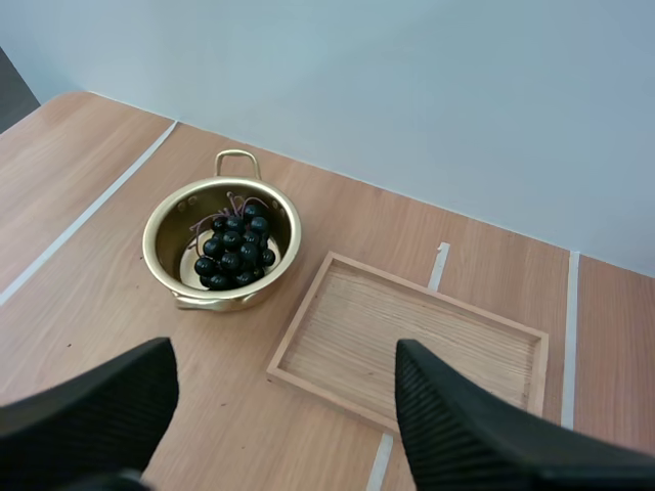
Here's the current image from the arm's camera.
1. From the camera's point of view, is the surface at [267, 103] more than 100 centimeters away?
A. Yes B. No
B. No
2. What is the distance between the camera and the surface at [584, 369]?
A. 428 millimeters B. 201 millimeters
A. 428 millimeters
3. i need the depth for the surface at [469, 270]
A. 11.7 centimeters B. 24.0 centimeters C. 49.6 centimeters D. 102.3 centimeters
C. 49.6 centimeters
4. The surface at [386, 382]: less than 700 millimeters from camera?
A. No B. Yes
B. Yes
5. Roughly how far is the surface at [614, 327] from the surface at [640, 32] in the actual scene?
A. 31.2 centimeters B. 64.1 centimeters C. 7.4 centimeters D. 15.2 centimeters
A. 31.2 centimeters
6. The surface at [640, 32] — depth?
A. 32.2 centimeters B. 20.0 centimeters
A. 32.2 centimeters
